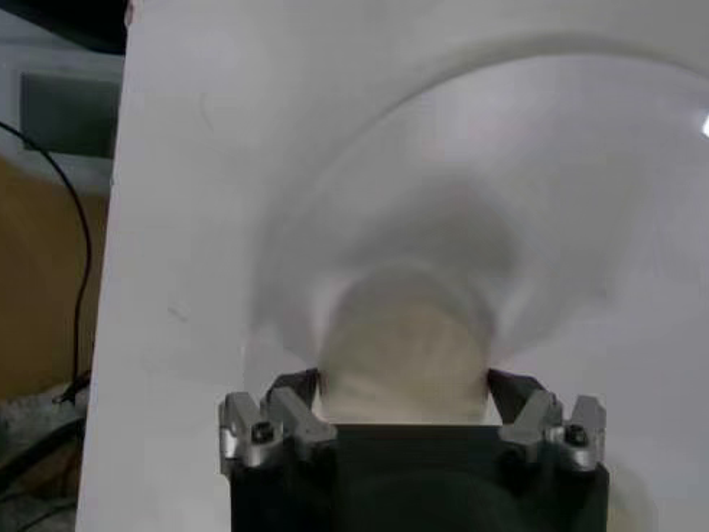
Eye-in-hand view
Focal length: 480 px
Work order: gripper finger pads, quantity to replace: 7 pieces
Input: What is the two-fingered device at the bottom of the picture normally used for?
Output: It is normally used for gripping and picking up objects.
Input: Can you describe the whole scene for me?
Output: A dark gripper with two metal-jointed fingers is positioned around a pale, rounded object on a white surface. A large, pale circular shape like a plate sits around and behind the object. Off the left edge of the surface there are dark cables and a brownish area.
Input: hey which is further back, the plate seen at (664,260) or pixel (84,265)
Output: Pixel (84,265)
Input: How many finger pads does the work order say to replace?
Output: 7 pieces
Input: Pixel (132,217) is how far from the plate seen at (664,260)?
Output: 11.0 inches
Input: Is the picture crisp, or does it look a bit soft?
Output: A bit soft and grainy
